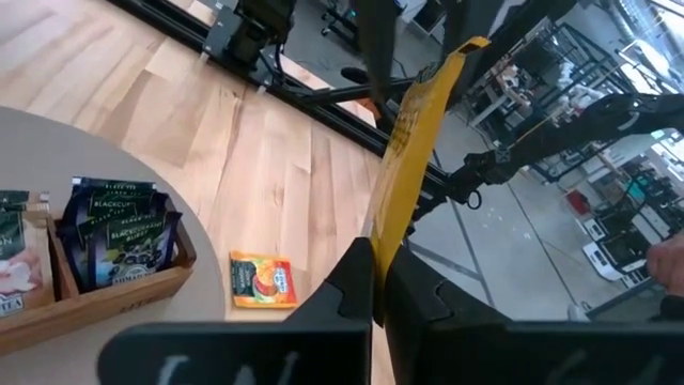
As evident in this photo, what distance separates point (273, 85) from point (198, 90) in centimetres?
15.2

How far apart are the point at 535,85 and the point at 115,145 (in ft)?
18.400

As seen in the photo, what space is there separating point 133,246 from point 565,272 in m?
4.543

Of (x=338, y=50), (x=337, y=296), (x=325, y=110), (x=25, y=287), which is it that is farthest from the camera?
(x=338, y=50)

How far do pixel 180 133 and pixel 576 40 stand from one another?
5.627 m

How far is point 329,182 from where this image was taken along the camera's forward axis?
59.3 centimetres

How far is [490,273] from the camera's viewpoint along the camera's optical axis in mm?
2712

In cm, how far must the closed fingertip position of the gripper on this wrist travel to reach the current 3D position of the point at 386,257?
2.1

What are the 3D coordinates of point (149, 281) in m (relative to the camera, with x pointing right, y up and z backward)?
(-0.153, -0.067, -0.268)

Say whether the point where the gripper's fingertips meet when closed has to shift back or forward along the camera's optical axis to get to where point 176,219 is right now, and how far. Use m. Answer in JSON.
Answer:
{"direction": "forward", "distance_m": 0.172}

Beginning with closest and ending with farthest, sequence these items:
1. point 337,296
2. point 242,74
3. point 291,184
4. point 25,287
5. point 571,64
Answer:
point 337,296 < point 25,287 < point 291,184 < point 242,74 < point 571,64

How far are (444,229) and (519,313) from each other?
856 millimetres

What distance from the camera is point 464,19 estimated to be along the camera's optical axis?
111 millimetres

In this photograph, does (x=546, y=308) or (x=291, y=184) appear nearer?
(x=291, y=184)

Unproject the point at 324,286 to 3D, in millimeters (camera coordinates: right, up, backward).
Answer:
(-4, -19, -73)

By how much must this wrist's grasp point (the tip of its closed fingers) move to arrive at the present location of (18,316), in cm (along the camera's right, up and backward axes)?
(-21.0, -5.5, -10.1)

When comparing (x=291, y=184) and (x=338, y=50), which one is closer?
(x=291, y=184)

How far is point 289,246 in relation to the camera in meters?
0.449

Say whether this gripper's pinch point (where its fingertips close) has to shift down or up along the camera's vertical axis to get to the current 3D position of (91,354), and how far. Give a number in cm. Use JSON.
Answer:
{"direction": "down", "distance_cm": 10.0}

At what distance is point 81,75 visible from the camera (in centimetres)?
40.5

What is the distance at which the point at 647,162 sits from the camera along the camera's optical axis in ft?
15.093

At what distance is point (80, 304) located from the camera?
0.232 meters

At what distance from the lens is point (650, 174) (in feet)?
14.819

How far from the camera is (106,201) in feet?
0.866

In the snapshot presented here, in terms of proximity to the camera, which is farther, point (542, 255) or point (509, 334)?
point (542, 255)

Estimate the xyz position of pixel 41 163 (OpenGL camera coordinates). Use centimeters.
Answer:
(-28.2, 3.0, -31.7)
